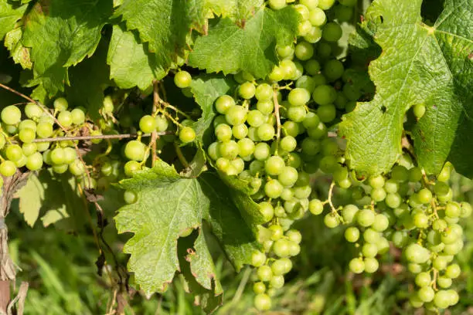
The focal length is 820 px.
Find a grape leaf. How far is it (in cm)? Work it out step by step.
Pixel: (175, 220)
Opposite edges: (118, 229), (240, 215)
Span in pixels = sqrt((240 - 118)**2 + (229 - 215)**2) = 123 px
Real span ~ 9.8 cm
Distance from the camera = focal length * real span / span in pixels = 820 * 9.8 / 123 = 65.3 cm
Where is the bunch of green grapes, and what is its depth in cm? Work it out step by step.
Pixel: (406, 228)
Opposite edges: (340, 166), (457, 300)
Span in pixels = sqrt((457 - 340)**2 + (300 - 166)**2) = 178 px
Real span ~ 15.1 cm
Distance from the camera = focal length * real span / span in pixels = 820 * 15.1 / 178 = 69.6 cm
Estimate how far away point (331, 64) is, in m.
0.671
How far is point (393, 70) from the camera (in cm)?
61.1
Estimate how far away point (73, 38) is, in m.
0.632
